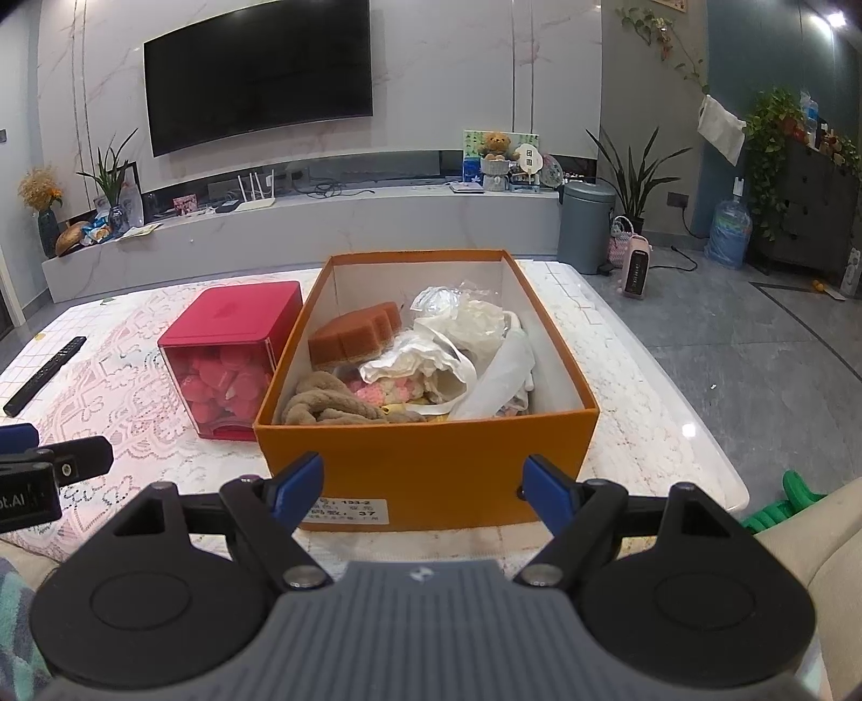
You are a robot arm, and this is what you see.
Input: To place the brown sponge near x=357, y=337 at the red cube container near x=222, y=349, which direction across the image would it travel, left or right? Return JSON.
Output: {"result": "left"}
Input: With the gripper camera view in mind, would the orange box near x=444, y=475 be narrower than 8 centimetres? Return JSON.
Output: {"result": false}
Input: From the red cube container near x=222, y=349, in which camera directions and by how much does the orange box near x=444, y=475 lie? Left/right, up/down, forward/back please. [cm] Count right and up and forward as positive. Return JSON.
Output: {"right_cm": 18.1, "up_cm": -8.1, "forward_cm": -6.5}
Input: quick one: in the image, would the brown sponge go down or up to get to the orange box near x=444, y=475? Return JSON.
Output: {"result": "down"}
